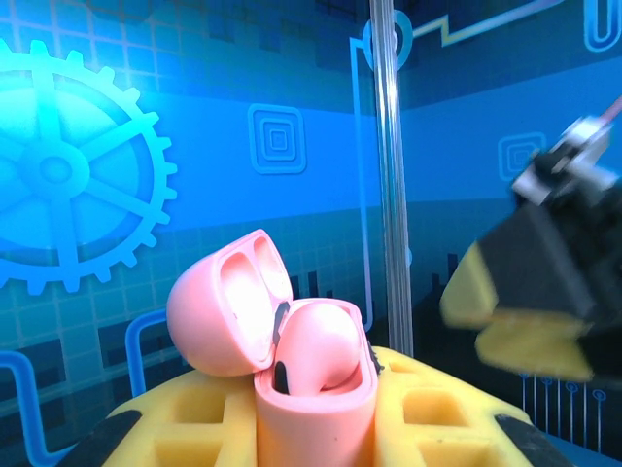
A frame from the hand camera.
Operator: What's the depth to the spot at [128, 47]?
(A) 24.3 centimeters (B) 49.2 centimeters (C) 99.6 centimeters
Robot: (B)
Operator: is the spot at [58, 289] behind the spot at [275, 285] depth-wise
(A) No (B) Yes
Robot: (B)
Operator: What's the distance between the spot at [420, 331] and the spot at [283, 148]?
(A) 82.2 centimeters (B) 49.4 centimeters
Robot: (B)
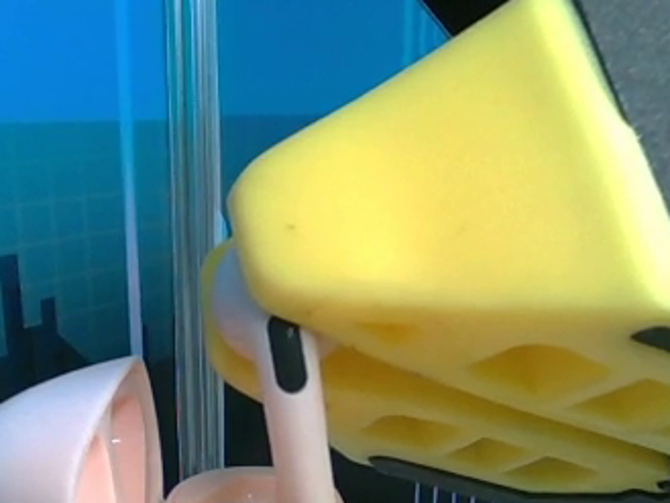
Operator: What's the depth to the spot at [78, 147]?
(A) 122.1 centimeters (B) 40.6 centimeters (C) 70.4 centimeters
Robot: (C)
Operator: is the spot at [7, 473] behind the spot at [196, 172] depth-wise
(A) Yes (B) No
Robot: (B)
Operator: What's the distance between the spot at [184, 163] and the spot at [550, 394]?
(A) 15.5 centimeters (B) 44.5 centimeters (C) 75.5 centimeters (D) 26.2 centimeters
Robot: (C)
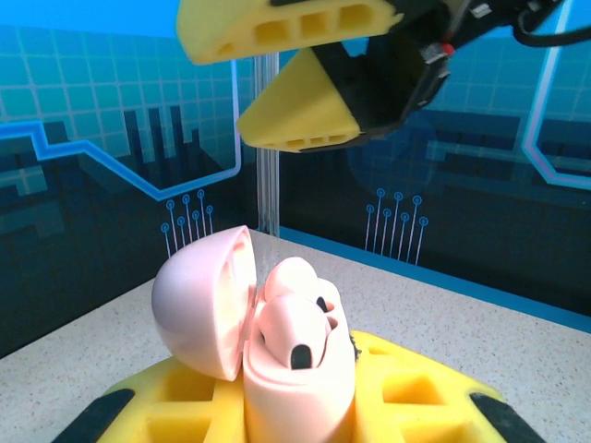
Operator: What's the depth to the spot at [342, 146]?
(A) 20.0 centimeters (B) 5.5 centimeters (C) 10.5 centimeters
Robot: (A)
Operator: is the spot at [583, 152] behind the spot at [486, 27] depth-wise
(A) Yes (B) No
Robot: (A)
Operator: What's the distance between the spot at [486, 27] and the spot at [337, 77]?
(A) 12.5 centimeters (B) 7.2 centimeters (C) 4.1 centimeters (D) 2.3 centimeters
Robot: (B)
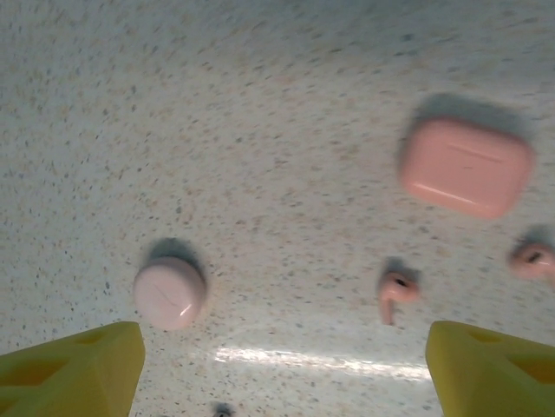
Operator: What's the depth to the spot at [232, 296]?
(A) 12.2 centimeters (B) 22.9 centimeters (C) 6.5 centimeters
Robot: (B)
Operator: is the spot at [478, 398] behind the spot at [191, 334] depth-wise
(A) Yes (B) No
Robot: (B)
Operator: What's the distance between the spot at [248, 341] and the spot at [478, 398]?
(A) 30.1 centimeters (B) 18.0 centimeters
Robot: (B)
